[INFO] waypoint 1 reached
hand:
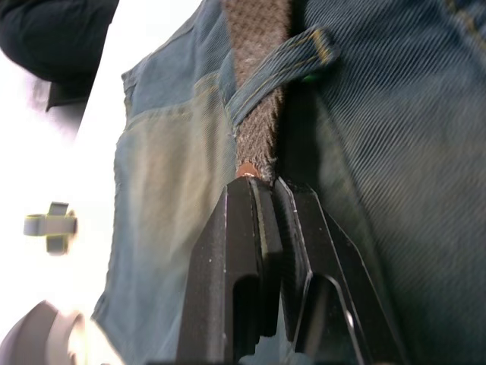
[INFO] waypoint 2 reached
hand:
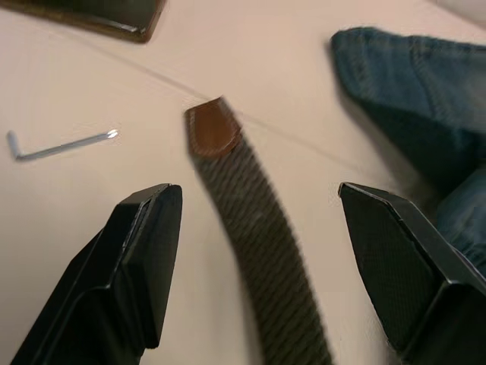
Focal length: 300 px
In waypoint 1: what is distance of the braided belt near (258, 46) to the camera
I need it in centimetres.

The camera is 11.5 cm from the braided belt near (258, 46).

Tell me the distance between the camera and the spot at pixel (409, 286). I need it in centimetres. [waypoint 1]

That's 8.2 cm.

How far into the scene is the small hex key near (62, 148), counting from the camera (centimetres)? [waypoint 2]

14.9 cm.

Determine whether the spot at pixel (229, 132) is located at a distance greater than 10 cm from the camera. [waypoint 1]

yes

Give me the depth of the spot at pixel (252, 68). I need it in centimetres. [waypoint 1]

Approximately 11.6 cm.

